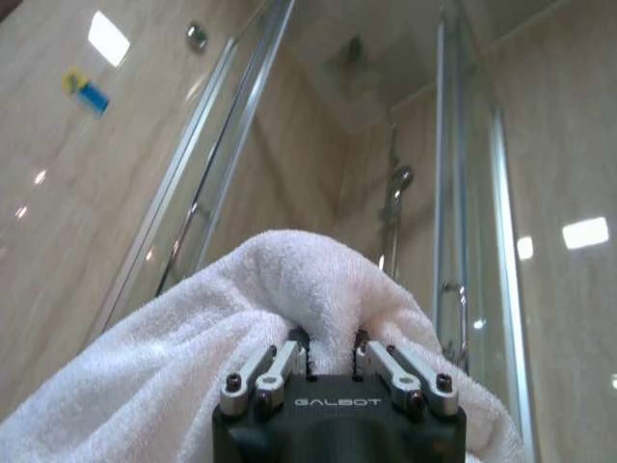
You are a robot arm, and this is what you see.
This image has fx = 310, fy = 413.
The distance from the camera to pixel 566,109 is 1100mm.
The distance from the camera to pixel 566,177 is 1011mm.
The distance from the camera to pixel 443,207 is 735mm.
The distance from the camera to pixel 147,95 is 1128mm.
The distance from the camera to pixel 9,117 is 855mm.
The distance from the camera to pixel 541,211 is 1021mm.
